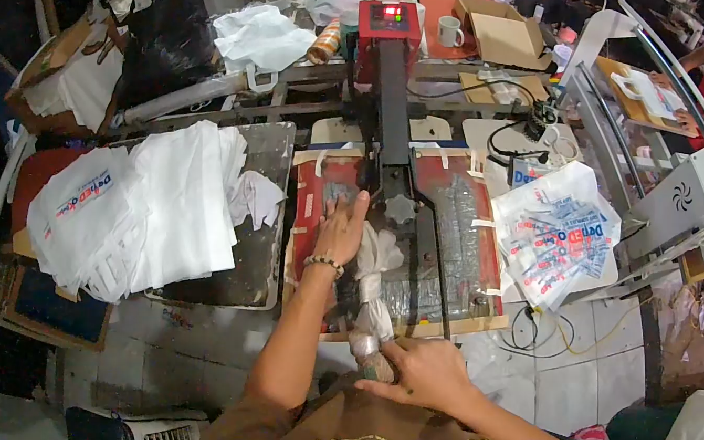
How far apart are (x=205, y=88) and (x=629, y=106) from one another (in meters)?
1.616

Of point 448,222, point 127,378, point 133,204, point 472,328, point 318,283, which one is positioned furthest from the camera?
point 127,378

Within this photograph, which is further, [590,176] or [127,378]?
[127,378]

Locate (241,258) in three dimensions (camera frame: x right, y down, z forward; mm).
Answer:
(-274, 97, 767)

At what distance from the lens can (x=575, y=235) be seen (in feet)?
2.243

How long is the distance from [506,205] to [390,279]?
0.396m

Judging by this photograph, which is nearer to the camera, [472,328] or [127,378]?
[472,328]

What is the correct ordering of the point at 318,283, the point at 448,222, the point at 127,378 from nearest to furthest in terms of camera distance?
the point at 318,283
the point at 448,222
the point at 127,378

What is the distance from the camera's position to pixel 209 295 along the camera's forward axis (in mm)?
771

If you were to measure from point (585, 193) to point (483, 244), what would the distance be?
456mm

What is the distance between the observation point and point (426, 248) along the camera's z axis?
56.7cm

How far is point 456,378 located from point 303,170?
19.11 inches

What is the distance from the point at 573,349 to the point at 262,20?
2029 mm

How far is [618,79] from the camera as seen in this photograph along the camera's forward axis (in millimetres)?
928

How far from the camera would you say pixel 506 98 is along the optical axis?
90.6 centimetres

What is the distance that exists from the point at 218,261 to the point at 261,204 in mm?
198

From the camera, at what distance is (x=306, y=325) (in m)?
0.432

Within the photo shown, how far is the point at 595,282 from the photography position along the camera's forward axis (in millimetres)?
646

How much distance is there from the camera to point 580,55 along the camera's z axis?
96.1 centimetres

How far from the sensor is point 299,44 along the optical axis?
1.033 meters

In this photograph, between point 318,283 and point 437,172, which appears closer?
point 318,283

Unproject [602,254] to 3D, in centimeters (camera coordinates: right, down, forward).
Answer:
(64.9, 10.4, 65.5)

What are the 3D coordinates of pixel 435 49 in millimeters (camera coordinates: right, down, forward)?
(291, -607, 1014)
